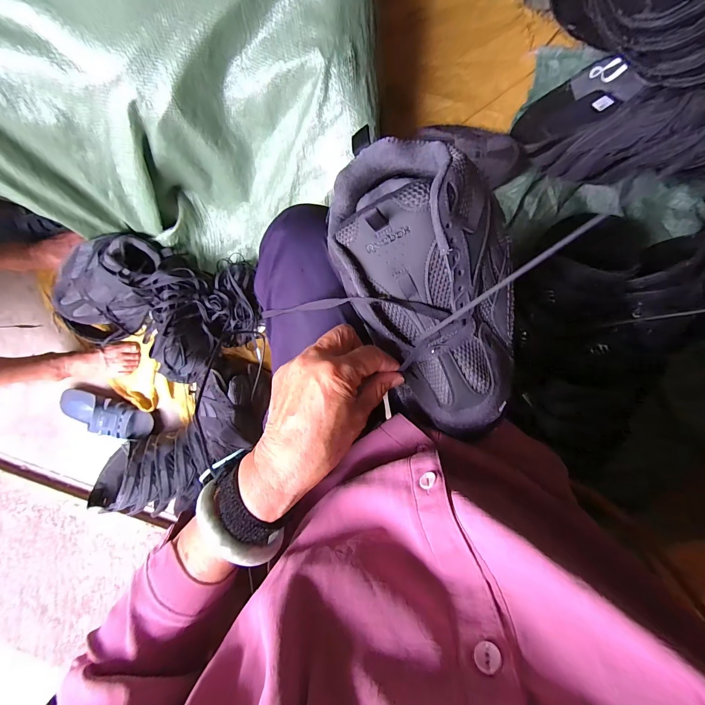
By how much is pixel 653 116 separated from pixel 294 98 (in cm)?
62.2

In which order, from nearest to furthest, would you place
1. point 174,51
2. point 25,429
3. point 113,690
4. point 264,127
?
point 113,690, point 174,51, point 264,127, point 25,429

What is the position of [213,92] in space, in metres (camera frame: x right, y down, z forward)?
(-0.211, -0.396, 0.494)

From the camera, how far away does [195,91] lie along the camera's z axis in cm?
47.4

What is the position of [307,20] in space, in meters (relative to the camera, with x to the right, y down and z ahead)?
(-0.061, -0.449, 0.438)

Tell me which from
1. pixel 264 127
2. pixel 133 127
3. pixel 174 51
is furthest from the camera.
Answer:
pixel 264 127

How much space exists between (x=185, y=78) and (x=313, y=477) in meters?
0.56

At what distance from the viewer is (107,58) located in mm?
425

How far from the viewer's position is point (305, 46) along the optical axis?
0.45 meters

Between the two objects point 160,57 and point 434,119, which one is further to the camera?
point 434,119

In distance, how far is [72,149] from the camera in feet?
1.68

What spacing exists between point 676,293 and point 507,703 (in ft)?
2.43

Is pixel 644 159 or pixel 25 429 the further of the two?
pixel 25 429

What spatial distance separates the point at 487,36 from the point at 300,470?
3.069 feet

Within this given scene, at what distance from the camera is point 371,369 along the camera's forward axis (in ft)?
0.83

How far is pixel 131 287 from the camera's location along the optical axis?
2.176 feet

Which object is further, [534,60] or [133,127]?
[534,60]

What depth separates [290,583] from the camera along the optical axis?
20.9cm

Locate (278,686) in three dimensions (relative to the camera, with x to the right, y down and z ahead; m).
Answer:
(-0.037, 0.164, 0.159)

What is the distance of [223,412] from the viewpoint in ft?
2.16

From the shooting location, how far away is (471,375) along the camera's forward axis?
10.50 inches

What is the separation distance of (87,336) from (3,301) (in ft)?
0.92

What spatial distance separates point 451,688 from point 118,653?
0.747 ft
